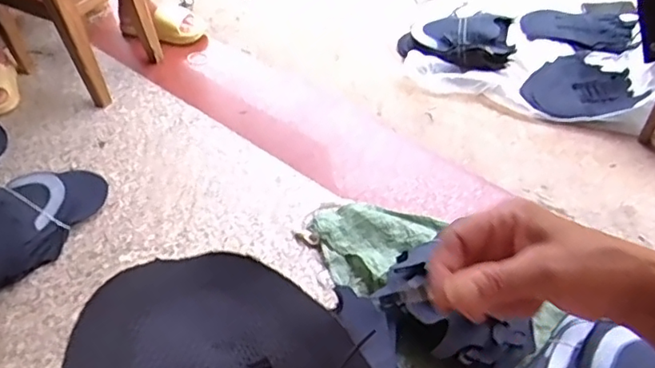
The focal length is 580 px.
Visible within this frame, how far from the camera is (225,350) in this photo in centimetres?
34.5

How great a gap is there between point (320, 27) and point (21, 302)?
3.240ft

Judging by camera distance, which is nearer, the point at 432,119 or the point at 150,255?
the point at 150,255

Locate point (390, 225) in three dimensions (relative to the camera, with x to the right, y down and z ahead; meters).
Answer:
(0.116, 0.076, 1.049)

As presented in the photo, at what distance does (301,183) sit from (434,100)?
430 mm

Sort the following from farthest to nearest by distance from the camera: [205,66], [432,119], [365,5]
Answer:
1. [365,5]
2. [205,66]
3. [432,119]

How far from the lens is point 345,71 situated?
1.44 m

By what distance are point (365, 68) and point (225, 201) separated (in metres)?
0.54

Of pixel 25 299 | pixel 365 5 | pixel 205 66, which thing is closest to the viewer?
pixel 25 299

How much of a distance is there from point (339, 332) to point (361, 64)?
3.854 ft

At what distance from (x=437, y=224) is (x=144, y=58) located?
2.931 feet

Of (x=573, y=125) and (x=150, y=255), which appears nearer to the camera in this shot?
(x=150, y=255)

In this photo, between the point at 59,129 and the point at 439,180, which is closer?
the point at 439,180

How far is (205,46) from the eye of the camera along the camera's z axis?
1554mm

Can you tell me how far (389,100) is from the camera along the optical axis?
4.420 ft

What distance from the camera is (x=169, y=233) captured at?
110.8cm

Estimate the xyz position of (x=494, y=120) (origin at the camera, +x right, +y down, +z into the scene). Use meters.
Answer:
(0.403, -0.154, 1.366)

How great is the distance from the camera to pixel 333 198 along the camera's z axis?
3.730 ft

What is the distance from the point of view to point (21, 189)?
3.692ft

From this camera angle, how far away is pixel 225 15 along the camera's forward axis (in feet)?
5.61

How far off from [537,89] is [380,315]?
2.592 ft

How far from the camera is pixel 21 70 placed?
1.49 meters

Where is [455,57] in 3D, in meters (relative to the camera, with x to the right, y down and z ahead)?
(0.333, -0.329, 1.477)
